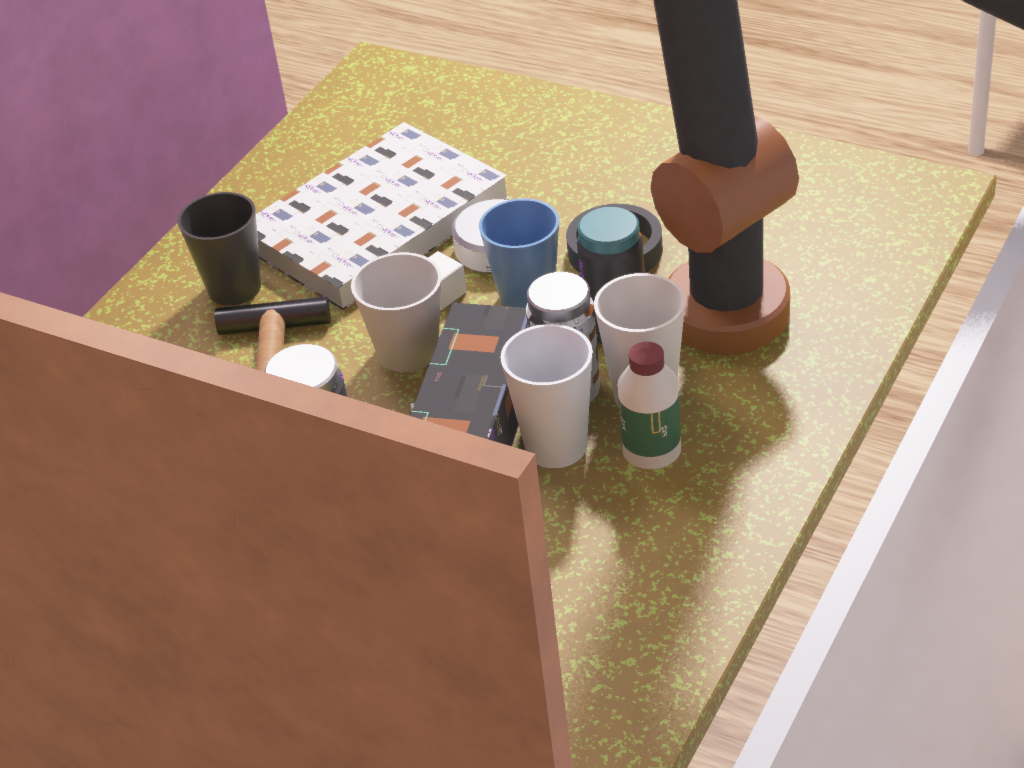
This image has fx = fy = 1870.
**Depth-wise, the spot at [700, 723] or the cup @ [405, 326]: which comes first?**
The spot at [700, 723], by the look of it.

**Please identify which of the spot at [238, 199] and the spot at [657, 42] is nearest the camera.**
The spot at [238, 199], I think.

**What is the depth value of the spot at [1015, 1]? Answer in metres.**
About 1.45 m from the camera.

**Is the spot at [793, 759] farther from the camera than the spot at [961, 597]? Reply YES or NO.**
NO

